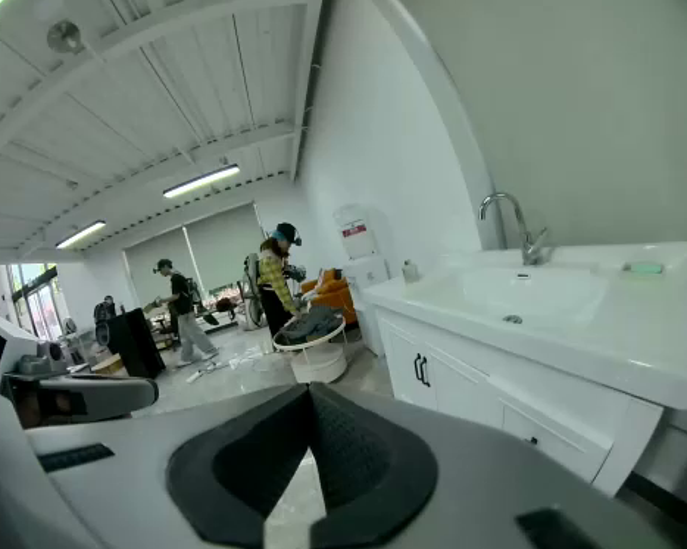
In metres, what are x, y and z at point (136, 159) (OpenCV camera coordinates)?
(-2.573, -1.498, 1.903)

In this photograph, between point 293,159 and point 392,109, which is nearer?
point 392,109

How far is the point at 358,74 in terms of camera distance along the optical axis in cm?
126.7

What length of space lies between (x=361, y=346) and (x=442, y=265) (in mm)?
1382

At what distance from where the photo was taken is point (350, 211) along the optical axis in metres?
1.87

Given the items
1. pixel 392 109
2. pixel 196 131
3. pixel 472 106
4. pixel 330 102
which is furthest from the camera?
pixel 196 131

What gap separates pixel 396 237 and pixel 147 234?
449.3 centimetres

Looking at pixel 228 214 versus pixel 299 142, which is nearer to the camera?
pixel 299 142

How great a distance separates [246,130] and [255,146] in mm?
443

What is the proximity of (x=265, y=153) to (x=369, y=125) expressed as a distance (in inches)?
100.07

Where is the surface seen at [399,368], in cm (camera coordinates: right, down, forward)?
(26.7, 43.5, 99.4)

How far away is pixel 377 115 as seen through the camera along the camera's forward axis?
1310 millimetres

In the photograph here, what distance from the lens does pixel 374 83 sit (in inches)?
46.13

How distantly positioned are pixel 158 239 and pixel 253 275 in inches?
120.15

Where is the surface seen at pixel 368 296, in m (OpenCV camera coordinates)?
(0.115, 0.100, 1.015)

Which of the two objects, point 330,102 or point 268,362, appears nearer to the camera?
point 330,102

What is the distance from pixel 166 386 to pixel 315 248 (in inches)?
130.52

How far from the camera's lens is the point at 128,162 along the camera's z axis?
1864 millimetres

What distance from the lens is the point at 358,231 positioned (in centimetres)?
187.5

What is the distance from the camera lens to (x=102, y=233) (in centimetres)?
284.9

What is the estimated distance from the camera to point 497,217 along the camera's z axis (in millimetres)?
972

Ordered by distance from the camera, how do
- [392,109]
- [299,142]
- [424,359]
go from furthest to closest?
[299,142] > [392,109] > [424,359]

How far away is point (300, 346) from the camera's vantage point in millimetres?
1487
